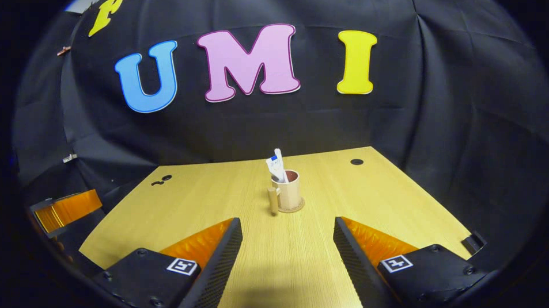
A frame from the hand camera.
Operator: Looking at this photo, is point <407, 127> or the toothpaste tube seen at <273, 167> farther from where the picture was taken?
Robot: Point <407, 127>.
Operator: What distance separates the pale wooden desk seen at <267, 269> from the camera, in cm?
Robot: 31.7 cm.
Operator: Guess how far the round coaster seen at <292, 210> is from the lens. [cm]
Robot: 49.7 cm.
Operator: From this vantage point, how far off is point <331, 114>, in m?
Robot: 0.719 m.
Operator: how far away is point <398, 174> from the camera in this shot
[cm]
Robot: 54.9 cm.
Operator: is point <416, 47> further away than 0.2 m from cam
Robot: Yes.
